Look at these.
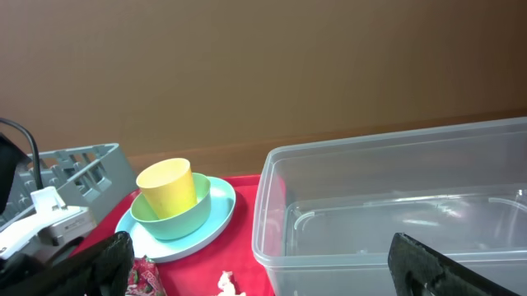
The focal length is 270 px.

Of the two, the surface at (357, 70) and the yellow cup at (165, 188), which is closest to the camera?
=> The yellow cup at (165, 188), it seems.
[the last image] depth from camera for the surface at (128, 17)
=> Looks like 55.4cm.
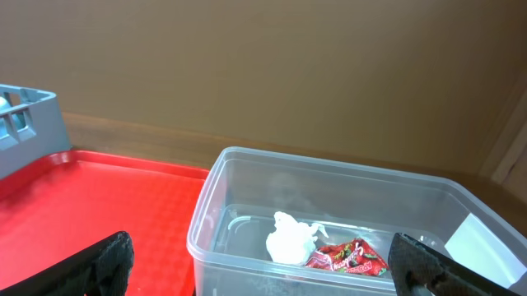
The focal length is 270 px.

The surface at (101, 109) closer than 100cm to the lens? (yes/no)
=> yes
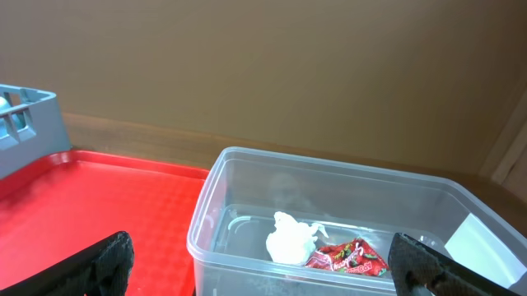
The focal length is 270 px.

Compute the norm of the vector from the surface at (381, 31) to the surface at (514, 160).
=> ~39.0cm
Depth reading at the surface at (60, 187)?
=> The camera is 38.2cm from the surface at (60, 187).
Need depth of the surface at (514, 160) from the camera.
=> I'd estimate 55.1cm.
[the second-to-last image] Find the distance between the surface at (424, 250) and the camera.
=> It's about 7.6cm away.
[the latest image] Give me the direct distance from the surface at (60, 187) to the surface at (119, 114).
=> It's about 27.6cm.
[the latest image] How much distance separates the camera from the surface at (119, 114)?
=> Depth: 62.0cm.
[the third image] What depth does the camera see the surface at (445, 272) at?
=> 6.7cm, roughly.
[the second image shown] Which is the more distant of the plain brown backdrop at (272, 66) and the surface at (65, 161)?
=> The plain brown backdrop at (272, 66) is deeper.
